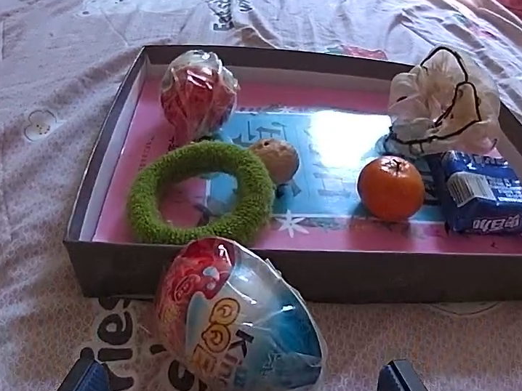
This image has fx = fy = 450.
After rotating the image 360 degrees, does the wrapped red ball appear to the left of the blue packet located at [484, 193]? -> Yes
Looking from the bottom of the picture upward, is the blue packet located at [484, 193] seen later than the foil-wrapped toy egg located at [241, 324]? -> Yes
Suppose the camera were aimed squarely at the foil-wrapped toy egg located at [241, 324]. Which way, right or left, should it pan to center the blue packet located at [484, 193]? -> Right
If x were measured leftward from the right edge, which of the white bag located at [444, 107] and the image centre would have the higher x, the object or the centre? -> The centre
